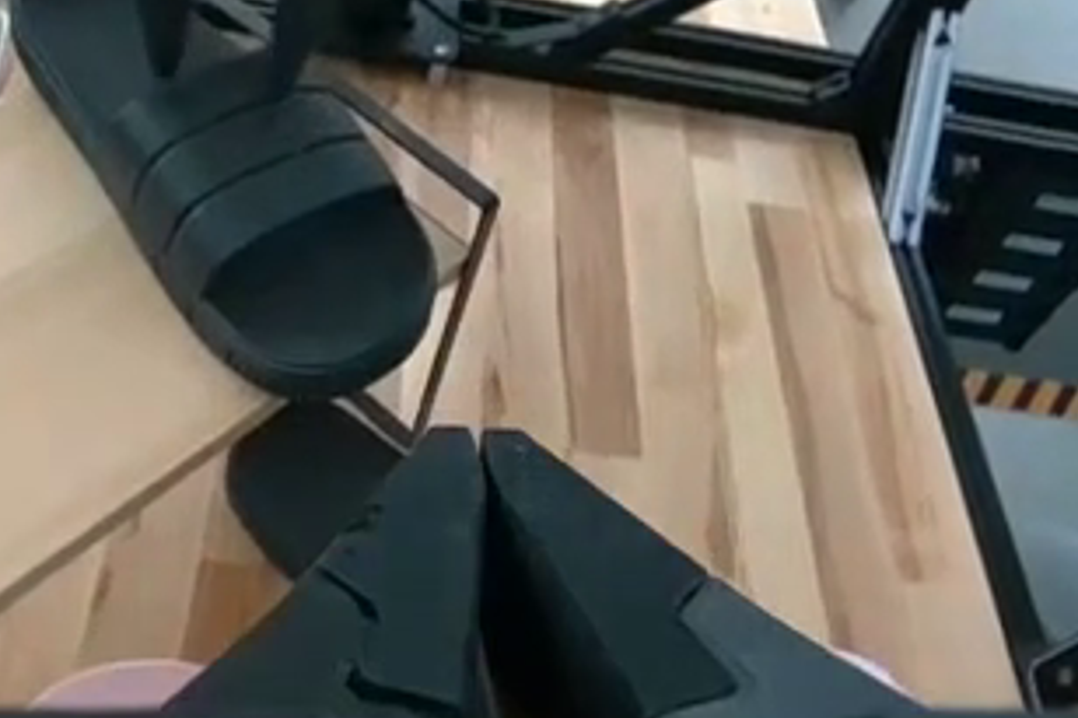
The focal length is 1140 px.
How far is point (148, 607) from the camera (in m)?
0.52
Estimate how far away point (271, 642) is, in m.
0.07
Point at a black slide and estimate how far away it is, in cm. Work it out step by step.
Position in the image: (250, 180)
Edges: (127, 223), (328, 96)
Size in pixels = √((328 − 127)² + (223 − 96)²) = 238 px
Physical size ≈ 9.3 cm
Depth = focal length × physical size ÷ size in pixels = 1140 × 9.3 ÷ 238 = 44.5 cm
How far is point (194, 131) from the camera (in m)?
0.42
